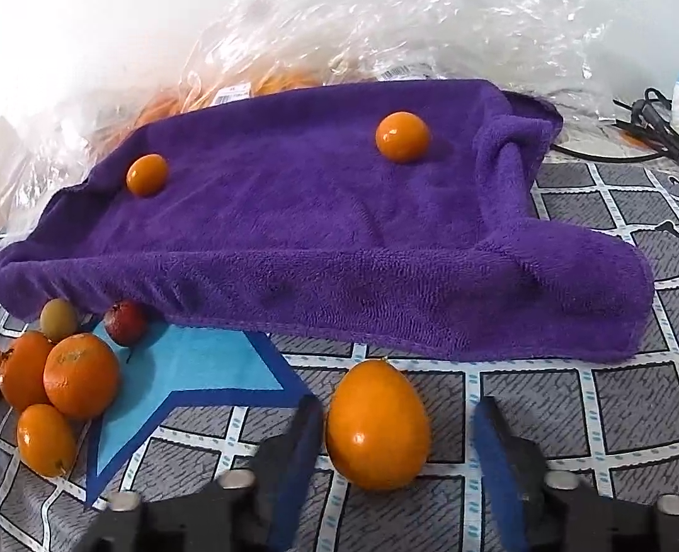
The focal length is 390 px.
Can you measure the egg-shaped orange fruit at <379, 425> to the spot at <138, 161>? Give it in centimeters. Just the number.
27.7
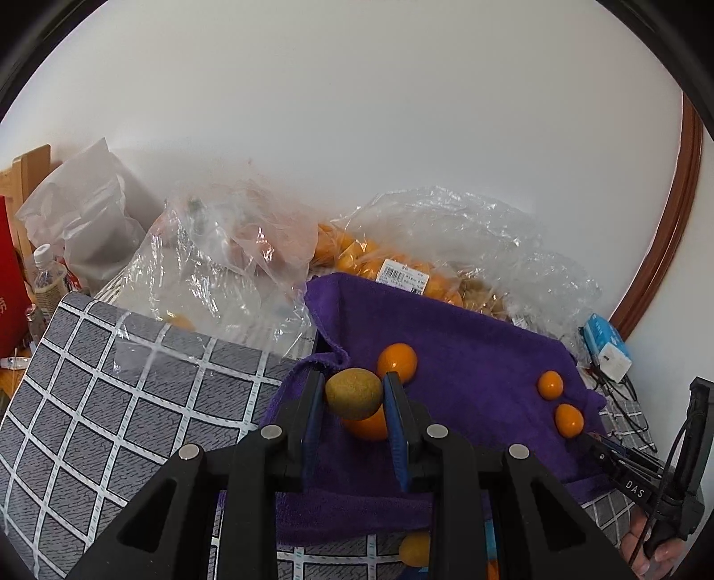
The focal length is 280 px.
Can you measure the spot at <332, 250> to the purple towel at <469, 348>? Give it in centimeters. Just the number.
19.7
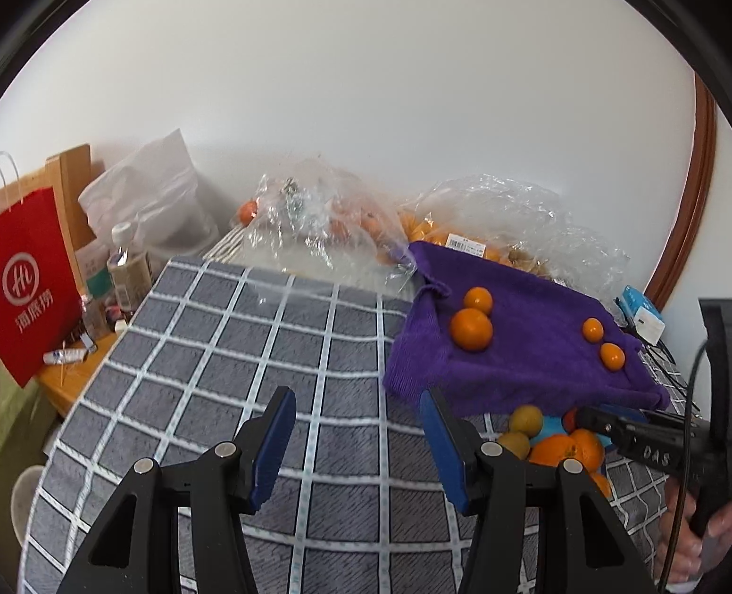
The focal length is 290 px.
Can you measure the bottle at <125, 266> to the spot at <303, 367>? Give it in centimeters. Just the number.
27.0
